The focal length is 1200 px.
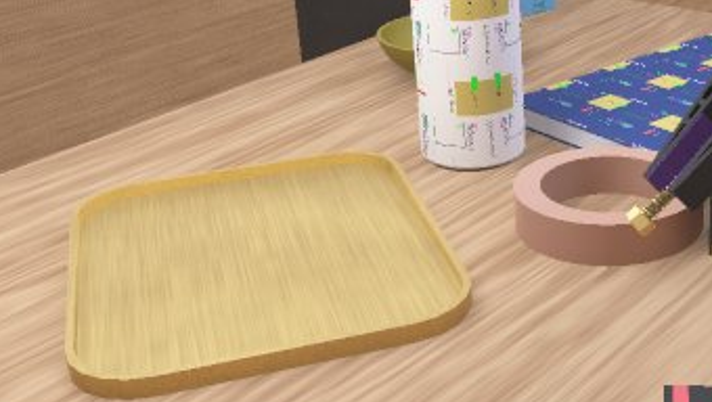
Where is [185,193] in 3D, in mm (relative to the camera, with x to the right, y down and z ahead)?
(-100, -5, 743)

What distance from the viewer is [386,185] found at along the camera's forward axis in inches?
28.62

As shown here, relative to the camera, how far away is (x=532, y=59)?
0.932 meters

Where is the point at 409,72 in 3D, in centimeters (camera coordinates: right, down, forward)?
(3.9, -9.6, 89.9)

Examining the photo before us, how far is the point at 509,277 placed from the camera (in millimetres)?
613

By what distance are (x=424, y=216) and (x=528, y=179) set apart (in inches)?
2.43

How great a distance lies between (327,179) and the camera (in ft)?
2.440

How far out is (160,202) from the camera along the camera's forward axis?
735mm

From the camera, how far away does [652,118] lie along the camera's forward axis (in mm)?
754

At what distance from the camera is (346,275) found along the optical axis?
62.7 centimetres

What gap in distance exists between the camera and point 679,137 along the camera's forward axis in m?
0.437

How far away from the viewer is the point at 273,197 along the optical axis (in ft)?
2.381

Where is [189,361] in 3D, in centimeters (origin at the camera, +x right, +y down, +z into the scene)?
(-7.3, 7.2, 56.8)
